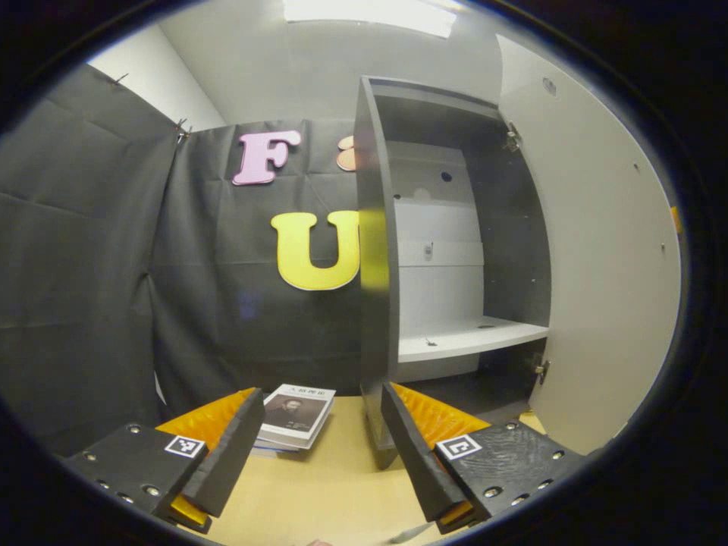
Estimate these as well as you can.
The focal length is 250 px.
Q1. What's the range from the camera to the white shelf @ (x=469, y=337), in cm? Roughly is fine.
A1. Its depth is about 44 centimetres.

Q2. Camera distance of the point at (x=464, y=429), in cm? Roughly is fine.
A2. Estimated at 9 centimetres.

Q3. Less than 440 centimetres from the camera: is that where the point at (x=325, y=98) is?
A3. Yes.

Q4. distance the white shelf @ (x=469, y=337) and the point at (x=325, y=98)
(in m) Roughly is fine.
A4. Close to 2.57 metres.

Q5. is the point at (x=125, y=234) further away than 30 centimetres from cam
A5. Yes.

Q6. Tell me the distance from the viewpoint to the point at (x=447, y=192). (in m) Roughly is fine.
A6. It's about 0.71 metres away.

